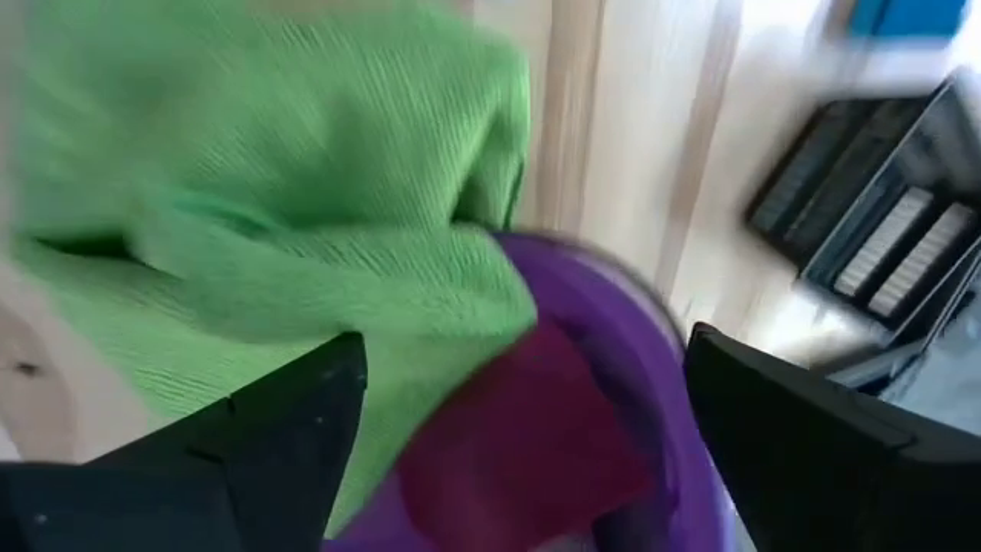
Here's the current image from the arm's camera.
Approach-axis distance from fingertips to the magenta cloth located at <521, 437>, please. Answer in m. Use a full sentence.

Moving straight along its axis, the tool tip reaches the level of the magenta cloth located at <521, 437> after 0.046 m.

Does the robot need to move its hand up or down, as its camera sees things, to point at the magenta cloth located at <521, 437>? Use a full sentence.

In this camera frame, the fingers aim at the magenta cloth located at <521, 437> once they move down.

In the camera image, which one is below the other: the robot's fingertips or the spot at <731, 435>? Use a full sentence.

The spot at <731, 435> appears below the robot's fingertips in the camera image.

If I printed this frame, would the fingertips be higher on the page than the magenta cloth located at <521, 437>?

Yes.

